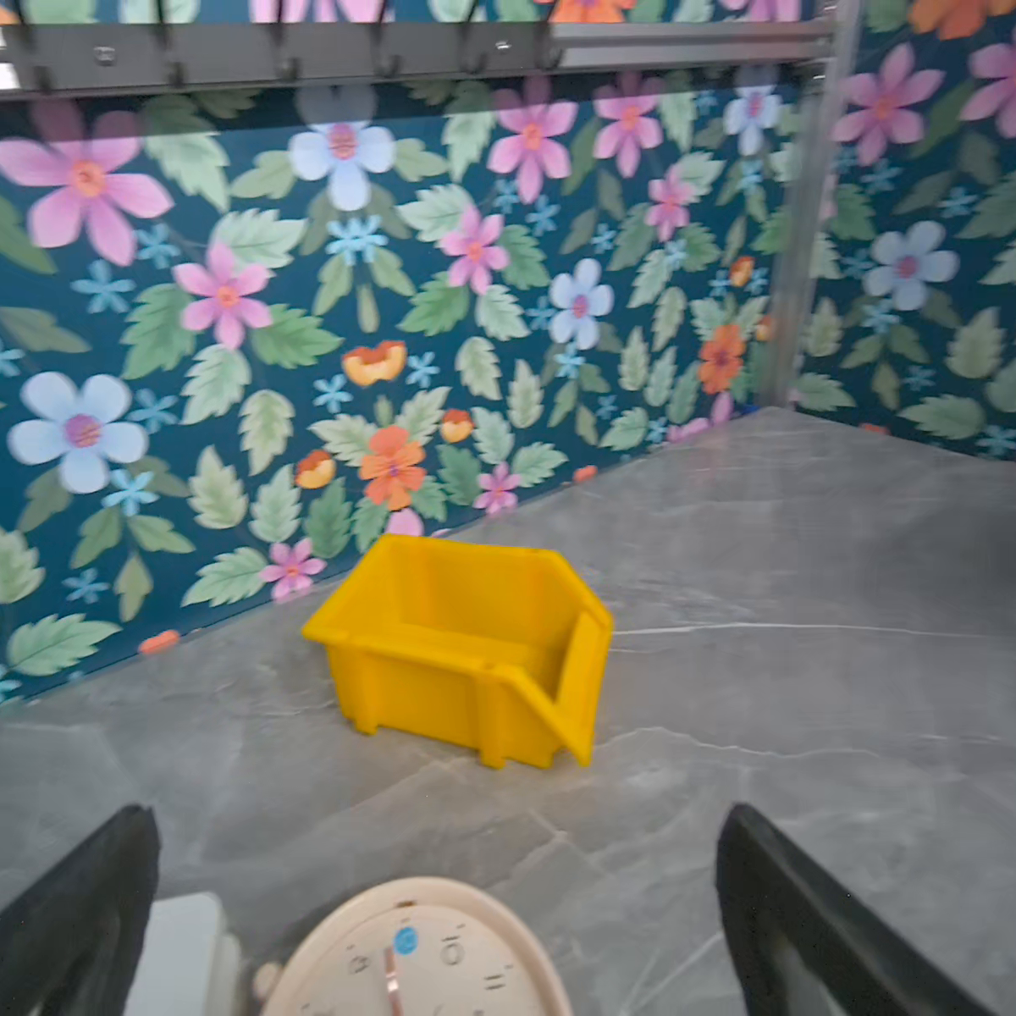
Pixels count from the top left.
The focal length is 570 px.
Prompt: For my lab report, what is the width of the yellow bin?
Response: 132 mm

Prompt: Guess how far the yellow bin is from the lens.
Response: 339 mm

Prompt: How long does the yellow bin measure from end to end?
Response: 195 mm

